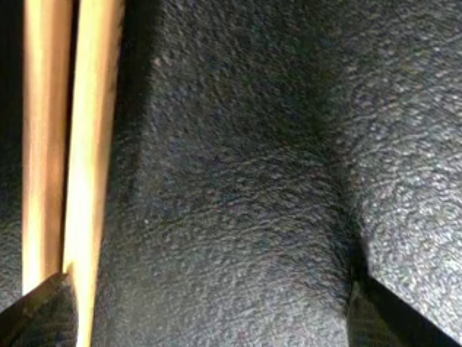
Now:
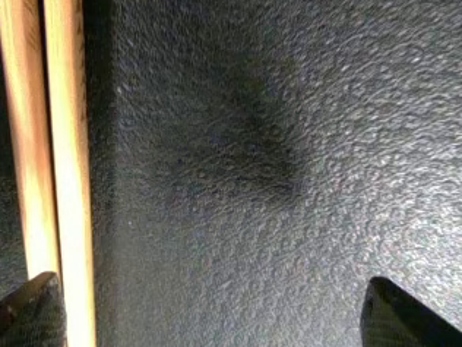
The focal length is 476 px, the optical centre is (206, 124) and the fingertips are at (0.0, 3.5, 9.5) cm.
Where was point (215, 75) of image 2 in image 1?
[276, 60]
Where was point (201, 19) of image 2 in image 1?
out of view
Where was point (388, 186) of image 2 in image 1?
out of view
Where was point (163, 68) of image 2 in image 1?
[213, 42]
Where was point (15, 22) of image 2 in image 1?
out of view
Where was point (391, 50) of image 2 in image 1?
out of view
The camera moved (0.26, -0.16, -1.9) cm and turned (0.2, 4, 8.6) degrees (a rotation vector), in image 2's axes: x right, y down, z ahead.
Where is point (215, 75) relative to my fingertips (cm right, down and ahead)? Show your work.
Match in image 1: (276, 60)
Lens distortion: small
Corrected for the turn = (276, 60) rotated by (-0.2, -4, -8.6) degrees = (232, 55)
Shift in y = 55 − 75 = -20 px
Pixels from centre = 55 − 124 = -69 px
Depth = (focal length × move down − pixels from centre × move ahead) ÷ shift = (476 × (-0.16) − (-69) × (-1.9)) ÷ (-20) = (-76.16 − 131.1) ÷ (-20) = -207.26 ÷ (-20) = 10.4 cm
Right of the camera = (x − centre x) × depth ÷ focal length = (215 − 206) × 10.4 ÷ 476 = 0.2 cm
Down from the camera = (y − centre y) × depth ÷ focal length = (75 − 124) × 10.4 ÷ 476 = -1.1 cm
From the fingertips = (right, down, depth) − fingertips = (0.2, -1.1, 10.4) − (0.0, 3.5, 9.5) = (0.2, -4.6, 0.9) cm
Between the fingers? no
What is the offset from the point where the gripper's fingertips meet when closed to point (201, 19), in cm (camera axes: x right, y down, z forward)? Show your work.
Match in image 1: out of view, so can't triangulate
Depth by eye ≈ 9.7 cm
Right of the camera = (x − centre x) × depth ÷ focal length = (201 − 206) × 9.7 ÷ 476 = -0.1 cm
Down from the camera = (y − centre y) × depth ÷ focal length = (19 − 124) × 9.7 ÷ 476 = -2.1 cm
From the fingertips = (right, down, depth) − fingertips = (-0.1, -2.1, 9.7) − (0.0, 3.5, 9.5) = (-0.1, -5.6, 0.2) cm
Between the fingers? no
